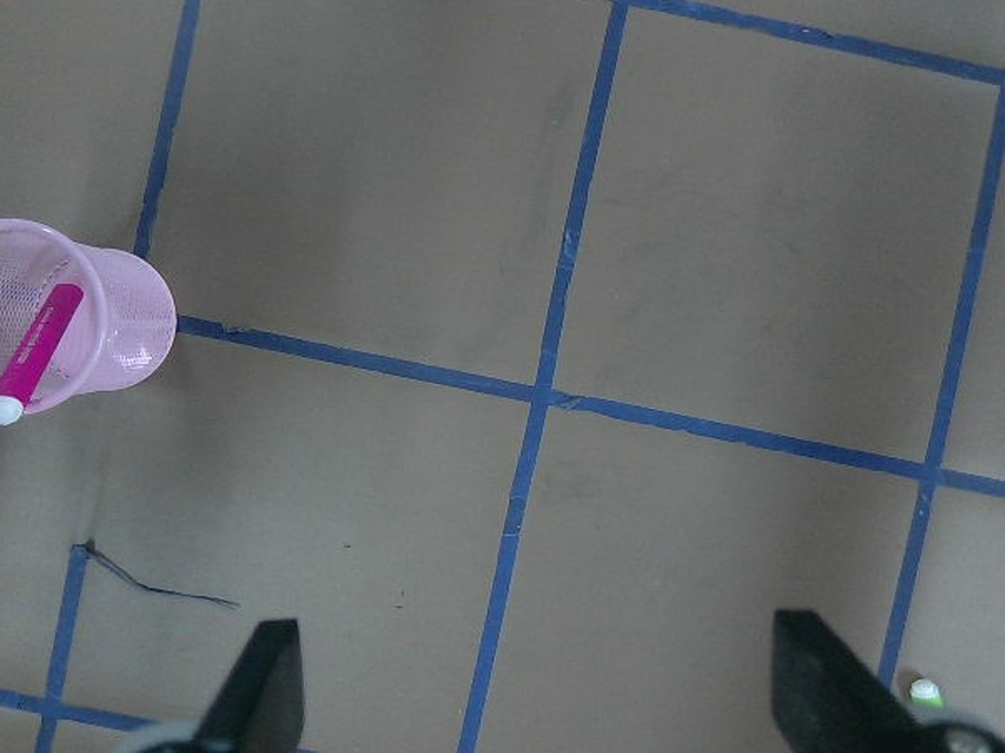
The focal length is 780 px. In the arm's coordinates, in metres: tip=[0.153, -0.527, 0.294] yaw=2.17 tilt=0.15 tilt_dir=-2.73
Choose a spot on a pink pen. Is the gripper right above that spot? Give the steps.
Pink pen: at (15, 386)
Where the gripper would land: (486, 473)
Gap right in the picture ≈ -0.213 m
Gap up in the picture ≈ 0.055 m
Picture right, in the arm's axes = (cos(yaw), sin(yaw)) = (cos(2.17), sin(2.17)) = (-0.564, 0.826)
Picture up, in the arm's axes = (-sin(yaw), cos(yaw)) = (-0.826, -0.564)
Move = gap right × picture right + gap up × picture up = -0.213 × (-0.564, 0.826) + 0.055 × (-0.826, -0.564) = (0.075, -0.207) m
Target = tip + move = (0.153, -0.527) + (0.075, -0.207) = (0.228, -0.734) m
Length of the move = √(0.075² + (-0.207)²) = 0.220 m
Lined up (within 0.02 m)? 0.220 ≥ 0.02, so no
